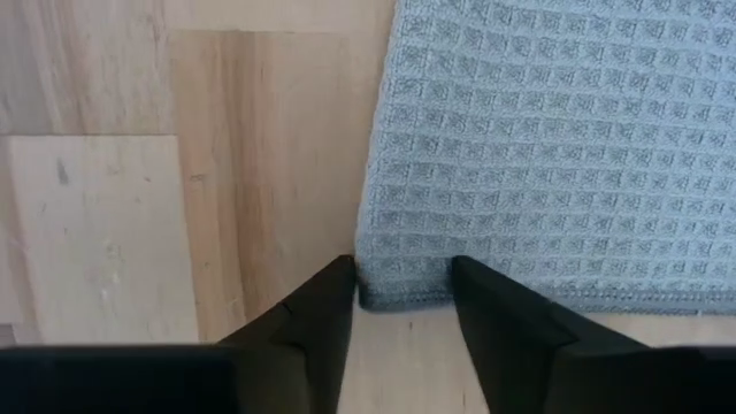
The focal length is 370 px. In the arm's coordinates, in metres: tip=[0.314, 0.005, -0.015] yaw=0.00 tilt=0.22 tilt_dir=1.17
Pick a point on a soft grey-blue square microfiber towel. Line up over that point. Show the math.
Soft grey-blue square microfiber towel: at (553, 156)
Where the gripper would land: (405, 274)
Error right in the picture: about 0.040 m
Error up in the picture: about 0.034 m
Picture right, in the arm's axes = (cos(yaw), sin(yaw)) = (cos(0.00), sin(0.00)) = (1.000, 0.000)
Picture up, in the arm's axes = (-sin(yaw), cos(yaw)) = (0.000, 1.000)
Move = error right * picture right + error up * picture up = 0.040 * (1.000, 0.000) + 0.034 * (0.000, 1.000) = (0.040, 0.034) m
New position = tip + move = (0.314, 0.005) + (0.040, 0.034) = (0.354, 0.039) m
Distance to move = sqrt(0.040^2 + 0.034^2) = 0.052 m
Lined up before moving (within 0.02 m)? 0.052 >= 0.02, so no
